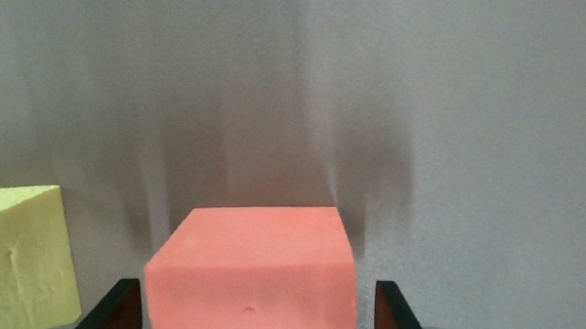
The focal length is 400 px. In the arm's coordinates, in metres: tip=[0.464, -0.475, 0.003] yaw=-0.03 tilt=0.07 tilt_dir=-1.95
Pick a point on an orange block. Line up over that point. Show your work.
Orange block: at (250, 283)
Where the gripper would land: (258, 303)
Gap right in the image ≈ 0.003 m
Gap up in the image ≈ 0.034 m
Image right, in the arm's axes = (cos(yaw), sin(yaw)) = (cos(-0.03), sin(-0.03)) = (1.000, -0.030)
Image up, in the arm's axes = (-sin(yaw), cos(yaw)) = (0.030, 1.000)
Move = gap right * image right + gap up * image up = 0.003 * (1.000, -0.030) + 0.034 * (0.030, 1.000) = (0.004, 0.034) m
Goal = tip + move = (0.464, -0.475) + (0.004, 0.034) = (0.468, -0.441) m
Distance to move = sqrt(0.004^2 + 0.034^2) = 0.034 m
Already lined up (within 0.02 m)? 0.034 >= 0.02, so no
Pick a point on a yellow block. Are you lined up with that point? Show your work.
Yellow block: at (13, 261)
Where the gripper would land: (258, 303)
Gap right in the image ≈ -0.086 m
Gap up in the image ≈ 0.028 m
Image right, in the arm's axes = (cos(yaw), sin(yaw)) = (cos(-0.03), sin(-0.03)) = (1.000, -0.030)
Image up, in the arm's axes = (-sin(yaw), cos(yaw)) = (0.030, 1.000)
Move = gap right * image right + gap up * image up = -0.086 * (1.000, -0.030) + 0.028 * (0.030, 1.000) = (-0.085, 0.031) m
Goal = tip + move = (0.464, -0.475) + (-0.085, 0.031) = (0.379, -0.444) m
Distance to move = sqrt((-0.085)^2 + 0.031^2) = 0.090 m
Lined up (within 0.02 m)? 0.090 >= 0.02, so no
